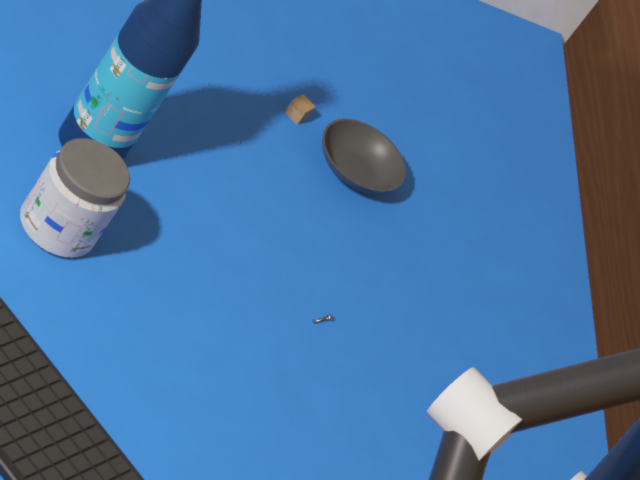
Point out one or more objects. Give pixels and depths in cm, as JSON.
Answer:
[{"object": "bowl", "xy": [362, 156], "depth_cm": 299.5}, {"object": "cube", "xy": [300, 109], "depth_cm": 297.0}]

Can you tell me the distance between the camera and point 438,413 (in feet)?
7.56

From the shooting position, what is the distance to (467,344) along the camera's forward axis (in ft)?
9.44

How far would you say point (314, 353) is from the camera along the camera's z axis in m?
2.75

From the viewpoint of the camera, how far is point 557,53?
10.929 feet

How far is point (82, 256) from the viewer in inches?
105.25

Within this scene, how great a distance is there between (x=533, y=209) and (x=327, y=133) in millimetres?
291

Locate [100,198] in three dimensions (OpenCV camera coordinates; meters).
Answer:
(-0.218, -0.041, 2.597)

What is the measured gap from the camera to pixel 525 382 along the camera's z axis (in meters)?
2.31

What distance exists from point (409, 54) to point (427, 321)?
43.8 centimetres

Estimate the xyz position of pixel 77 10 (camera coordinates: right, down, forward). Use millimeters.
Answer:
(-272, -257, 2923)

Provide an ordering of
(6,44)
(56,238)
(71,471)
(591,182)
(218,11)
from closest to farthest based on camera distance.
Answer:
(71,471) → (56,238) → (6,44) → (218,11) → (591,182)

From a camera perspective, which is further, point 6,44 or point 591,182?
point 591,182

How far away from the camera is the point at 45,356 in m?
2.54

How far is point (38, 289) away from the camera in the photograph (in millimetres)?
2613

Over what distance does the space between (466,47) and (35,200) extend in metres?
0.80

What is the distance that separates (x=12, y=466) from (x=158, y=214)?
43.2 cm

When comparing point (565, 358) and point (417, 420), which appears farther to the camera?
point (565, 358)
